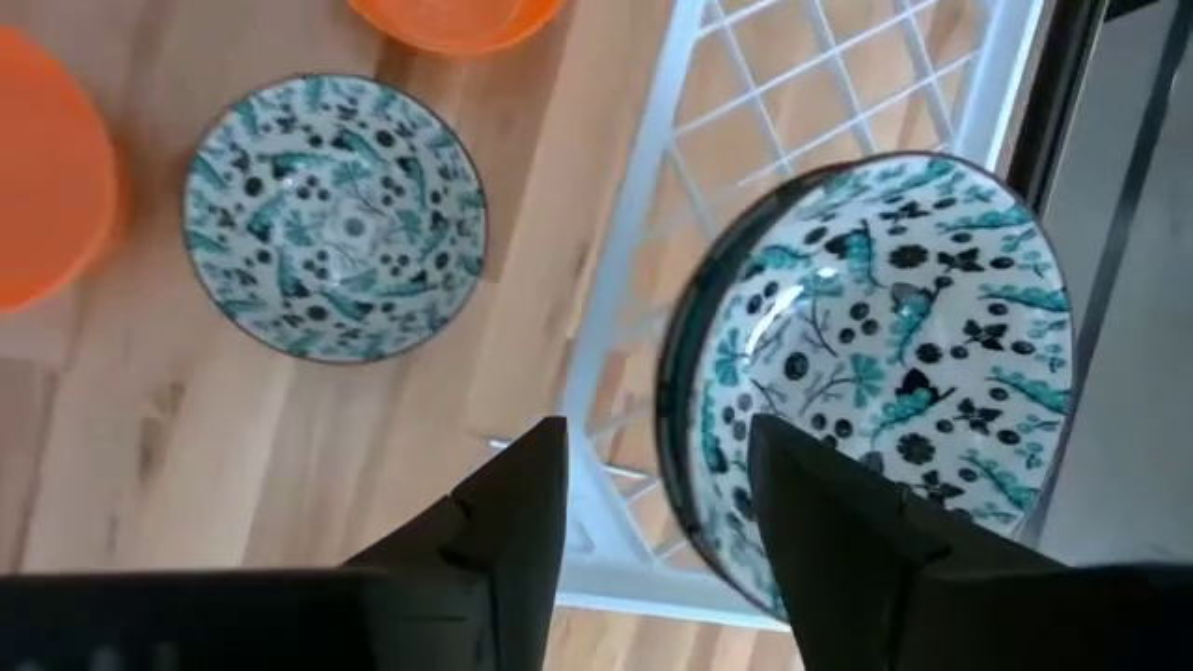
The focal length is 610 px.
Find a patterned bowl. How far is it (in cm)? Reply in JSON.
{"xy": [338, 226], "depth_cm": 29.5}
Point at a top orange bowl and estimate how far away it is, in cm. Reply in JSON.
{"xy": [481, 28], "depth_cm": 27.9}
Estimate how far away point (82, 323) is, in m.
0.277
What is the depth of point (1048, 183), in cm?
42.2
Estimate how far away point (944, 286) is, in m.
0.175
